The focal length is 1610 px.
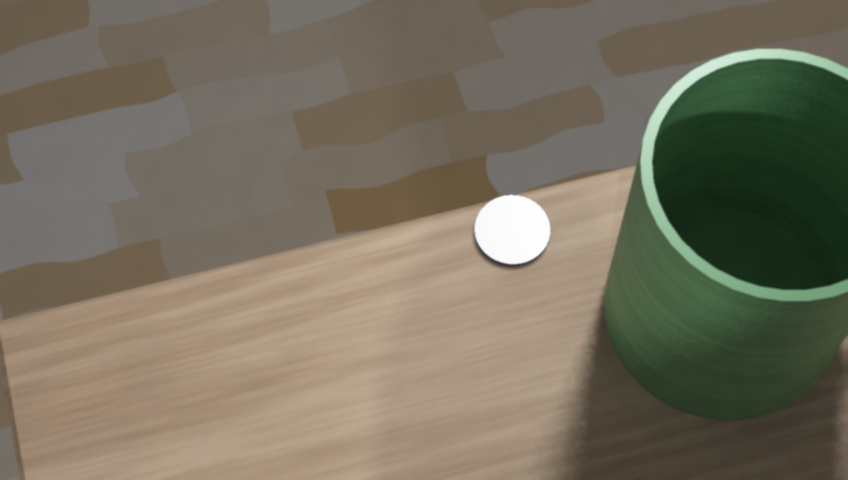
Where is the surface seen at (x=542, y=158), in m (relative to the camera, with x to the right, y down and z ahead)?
(0.112, -0.077, 1.521)

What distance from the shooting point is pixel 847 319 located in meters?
0.432

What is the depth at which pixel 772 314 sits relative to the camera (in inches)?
16.21

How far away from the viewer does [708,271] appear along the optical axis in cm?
40.6

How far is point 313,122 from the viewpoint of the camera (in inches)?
60.55

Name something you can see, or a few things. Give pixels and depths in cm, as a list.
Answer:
- coin (512, 230): 51.5 cm

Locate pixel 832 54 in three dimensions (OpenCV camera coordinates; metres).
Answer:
(0.398, -0.181, 1.567)

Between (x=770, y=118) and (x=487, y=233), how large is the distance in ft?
0.331

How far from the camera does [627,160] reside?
1.520 meters

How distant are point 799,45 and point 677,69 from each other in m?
0.124

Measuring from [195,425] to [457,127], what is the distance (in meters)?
1.062

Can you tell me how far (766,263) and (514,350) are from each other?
0.085 metres

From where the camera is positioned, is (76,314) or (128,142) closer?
(76,314)

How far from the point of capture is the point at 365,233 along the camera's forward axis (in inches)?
20.41

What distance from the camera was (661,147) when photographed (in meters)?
0.451

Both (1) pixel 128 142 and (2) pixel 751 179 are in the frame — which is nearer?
(2) pixel 751 179

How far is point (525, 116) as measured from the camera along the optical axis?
154.0 centimetres

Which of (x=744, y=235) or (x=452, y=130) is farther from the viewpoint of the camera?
(x=452, y=130)
